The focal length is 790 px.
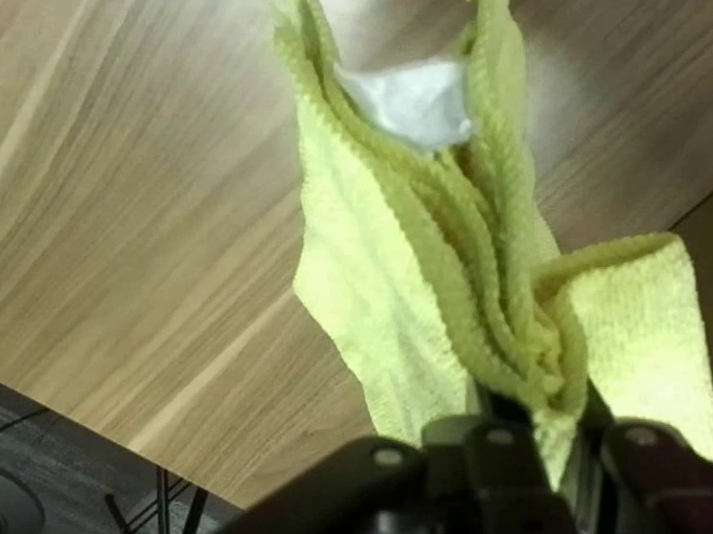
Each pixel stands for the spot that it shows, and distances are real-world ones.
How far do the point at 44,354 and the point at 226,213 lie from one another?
17.8cm

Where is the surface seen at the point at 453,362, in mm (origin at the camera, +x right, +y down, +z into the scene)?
(20, 20, 163)

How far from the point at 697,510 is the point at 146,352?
0.461m

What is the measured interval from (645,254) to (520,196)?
0.027m

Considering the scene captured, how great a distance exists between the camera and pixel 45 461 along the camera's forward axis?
5.769 feet

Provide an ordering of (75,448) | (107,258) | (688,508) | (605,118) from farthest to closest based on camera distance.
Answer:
(75,448) > (107,258) > (605,118) > (688,508)

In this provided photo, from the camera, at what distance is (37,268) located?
1.603ft

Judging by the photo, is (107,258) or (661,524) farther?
(107,258)

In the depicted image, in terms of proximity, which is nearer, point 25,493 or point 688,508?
point 688,508

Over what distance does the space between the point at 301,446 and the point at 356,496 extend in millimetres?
465

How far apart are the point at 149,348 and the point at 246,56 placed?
0.215m

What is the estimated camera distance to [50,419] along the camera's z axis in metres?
1.679

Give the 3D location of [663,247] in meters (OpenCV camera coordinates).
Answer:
(0.061, -0.004, 0.157)

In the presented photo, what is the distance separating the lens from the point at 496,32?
0.163 metres

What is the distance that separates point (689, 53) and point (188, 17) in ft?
0.781

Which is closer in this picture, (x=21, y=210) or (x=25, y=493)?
(x=21, y=210)

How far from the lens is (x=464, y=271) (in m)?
0.163

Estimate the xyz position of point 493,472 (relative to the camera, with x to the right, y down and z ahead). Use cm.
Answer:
(2.0, 3.1, 11.6)

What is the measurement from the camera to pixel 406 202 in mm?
165

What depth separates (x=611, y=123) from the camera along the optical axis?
39.7 cm

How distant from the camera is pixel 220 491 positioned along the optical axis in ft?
1.965

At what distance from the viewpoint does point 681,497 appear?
3.98 inches

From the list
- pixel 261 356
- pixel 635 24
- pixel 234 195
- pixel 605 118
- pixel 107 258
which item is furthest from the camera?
pixel 261 356
